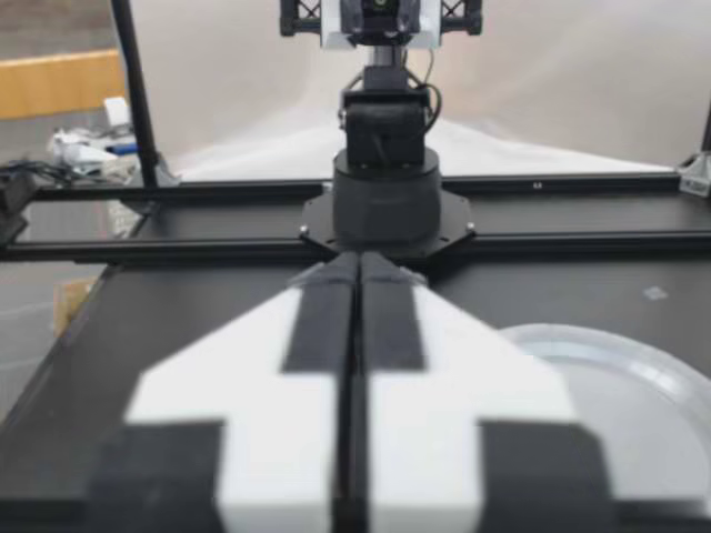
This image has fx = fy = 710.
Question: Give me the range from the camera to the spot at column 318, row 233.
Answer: The depth is 81.0 cm.

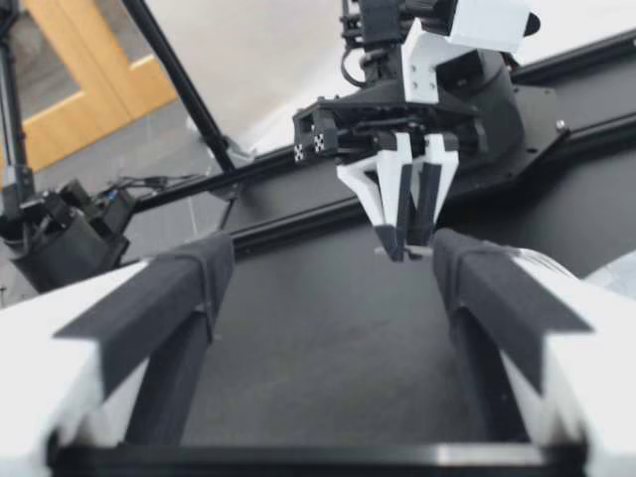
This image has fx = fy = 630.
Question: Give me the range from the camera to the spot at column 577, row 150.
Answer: The depth is 60.7 cm.

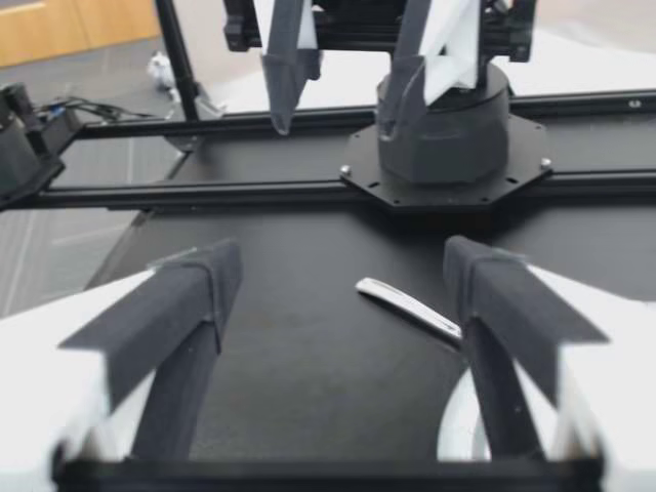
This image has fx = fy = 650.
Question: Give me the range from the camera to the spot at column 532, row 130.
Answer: The depth is 66.9 cm.

